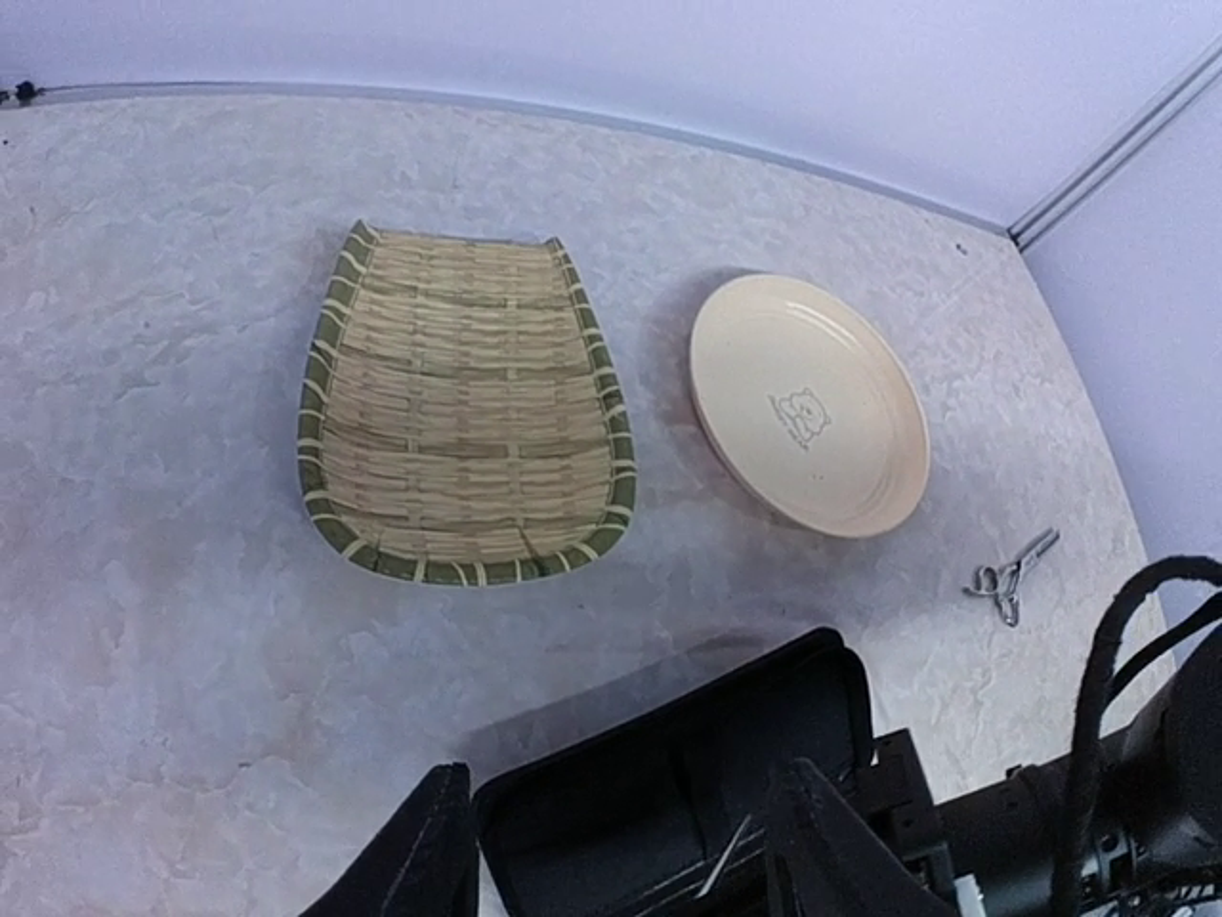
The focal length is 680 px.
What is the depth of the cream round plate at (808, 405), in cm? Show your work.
Physical size ≈ 19.8 cm
Edge pixels: (719, 288), (896, 523)
Size in pixels = √((896 - 719)² + (523 - 288)²) = 294 px
Distance from the camera = focal length · physical size / size in pixels = 680 · 19.8 / 294 = 45.8 cm
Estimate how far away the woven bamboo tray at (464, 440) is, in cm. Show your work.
Physical size ≈ 16.6 cm
Edge pixels: (303, 394), (626, 423)
Size in pixels = √((626 - 303)² + (423 - 394)²) = 324 px
Distance from the camera = focal length · physical size / size in pixels = 680 · 16.6 / 324 = 34.8 cm
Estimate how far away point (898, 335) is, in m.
0.548
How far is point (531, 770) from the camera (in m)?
0.276
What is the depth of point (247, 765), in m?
0.251
